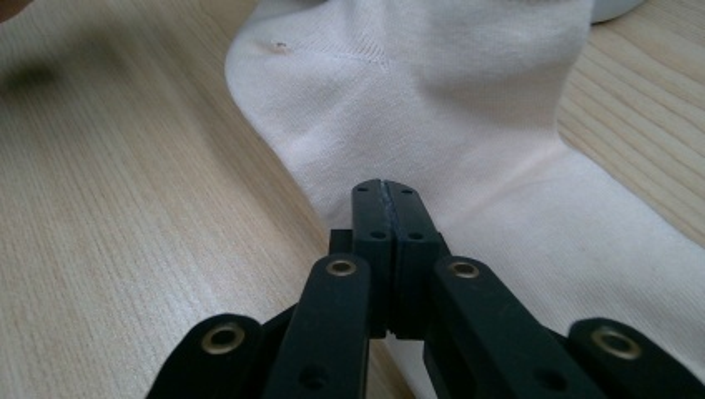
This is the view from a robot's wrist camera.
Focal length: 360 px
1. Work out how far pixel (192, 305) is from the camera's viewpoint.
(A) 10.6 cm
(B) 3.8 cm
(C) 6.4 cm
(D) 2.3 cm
A
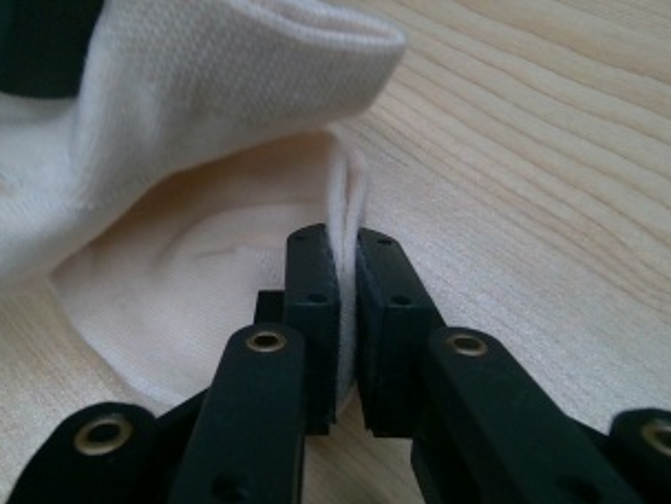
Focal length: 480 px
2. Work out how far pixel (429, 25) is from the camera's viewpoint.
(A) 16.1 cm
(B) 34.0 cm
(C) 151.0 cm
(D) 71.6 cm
A
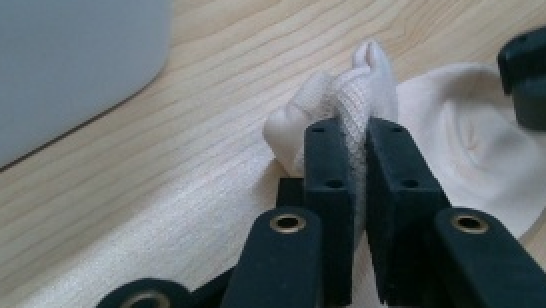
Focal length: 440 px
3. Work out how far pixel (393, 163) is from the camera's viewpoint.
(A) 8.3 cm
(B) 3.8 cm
A
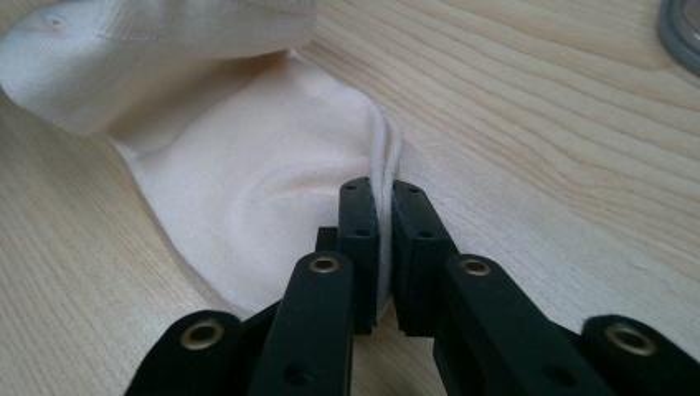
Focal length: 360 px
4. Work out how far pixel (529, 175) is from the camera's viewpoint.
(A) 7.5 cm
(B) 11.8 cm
B
